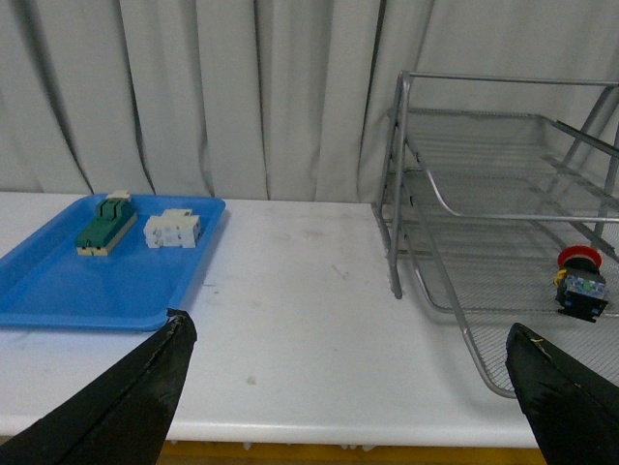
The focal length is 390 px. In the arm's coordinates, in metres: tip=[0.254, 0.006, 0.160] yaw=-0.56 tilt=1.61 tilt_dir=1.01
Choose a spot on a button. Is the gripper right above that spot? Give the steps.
Button: at (580, 286)
Spot straight below the gripper: below the picture
Gap right in the picture ≈ 0.238 m
Gap up in the picture ≈ 0.204 m
Picture right, in the arm's axes = (cos(yaw), sin(yaw)) = (cos(-0.56), sin(-0.56)) = (0.847, -0.531)
Picture up, in the arm's axes = (-sin(yaw), cos(yaw)) = (0.531, 0.847)
Move = gap right · picture right + gap up · picture up = 0.238 · (0.847, -0.531) + 0.204 · (0.531, 0.847) = (0.310, 0.046) m
Target = tip + move = (0.254, 0.006) + (0.310, 0.046) = (0.564, 0.052) m
Length of the move = √(0.310² + 0.046²) = 0.313 m
Lined up (within 0.02 m)? 0.313 ≥ 0.02, so no
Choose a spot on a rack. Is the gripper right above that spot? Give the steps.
Rack: at (396, 194)
Spot straight below the gripper: below the picture
Gap right in the picture ≈ 0.112 m
Gap up in the picture ≈ 0.409 m
Picture right, in the arm's axes = (cos(yaw), sin(yaw)) = (cos(-0.56), sin(-0.56)) = (0.847, -0.531)
Picture up, in the arm's axes = (-sin(yaw), cos(yaw)) = (0.531, 0.847)
Move = gap right · picture right + gap up · picture up = 0.112 · (0.847, -0.531) + 0.409 · (0.531, 0.847) = (0.312, 0.287) m
Target = tip + move = (0.254, 0.006) + (0.312, 0.287) = (0.566, 0.293) m
Length of the move = √(0.312² + 0.287²) = 0.424 m
Lined up (within 0.02 m)? 0.424 ≥ 0.02, so no
